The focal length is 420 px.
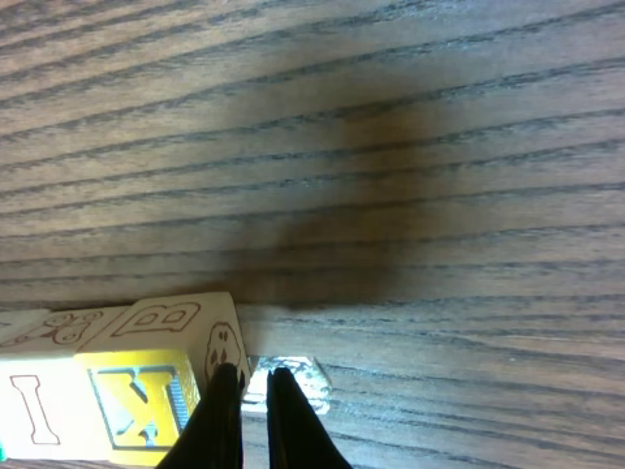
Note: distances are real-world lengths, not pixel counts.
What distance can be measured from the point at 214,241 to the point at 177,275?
0.051ft

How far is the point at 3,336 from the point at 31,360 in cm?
2.3

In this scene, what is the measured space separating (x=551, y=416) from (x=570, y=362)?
0.62 inches

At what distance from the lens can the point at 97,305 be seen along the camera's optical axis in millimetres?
121

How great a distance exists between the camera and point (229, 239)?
11.0cm

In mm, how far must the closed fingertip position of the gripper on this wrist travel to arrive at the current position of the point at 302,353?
24

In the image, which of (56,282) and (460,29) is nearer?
(460,29)

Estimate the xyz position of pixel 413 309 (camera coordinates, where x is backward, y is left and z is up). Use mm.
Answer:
(-109, -25, -19)

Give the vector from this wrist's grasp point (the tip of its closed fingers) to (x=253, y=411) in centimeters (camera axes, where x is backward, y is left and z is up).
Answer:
(-3.0, 0.7, -1.8)

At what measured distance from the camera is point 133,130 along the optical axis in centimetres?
10.5

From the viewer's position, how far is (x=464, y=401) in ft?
0.38

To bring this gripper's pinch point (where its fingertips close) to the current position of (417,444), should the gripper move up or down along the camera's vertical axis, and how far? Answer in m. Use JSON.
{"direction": "down", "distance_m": 0.024}

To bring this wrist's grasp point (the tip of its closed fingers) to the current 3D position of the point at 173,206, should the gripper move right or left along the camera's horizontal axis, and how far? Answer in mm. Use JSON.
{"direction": "left", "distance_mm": 26}

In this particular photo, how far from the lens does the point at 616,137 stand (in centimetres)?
9.4

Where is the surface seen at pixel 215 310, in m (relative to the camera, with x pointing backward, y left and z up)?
(-0.105, 0.025, -0.019)

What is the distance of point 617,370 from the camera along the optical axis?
0.352ft

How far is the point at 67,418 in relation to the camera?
0.10m

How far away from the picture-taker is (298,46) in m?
0.10

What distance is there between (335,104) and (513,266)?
0.183ft

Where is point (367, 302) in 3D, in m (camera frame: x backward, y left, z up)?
(-0.110, -0.014, -0.017)

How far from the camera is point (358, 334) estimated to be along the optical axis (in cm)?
11.3

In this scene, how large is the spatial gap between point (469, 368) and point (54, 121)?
0.13 m

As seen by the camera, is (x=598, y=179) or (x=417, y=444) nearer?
(x=598, y=179)
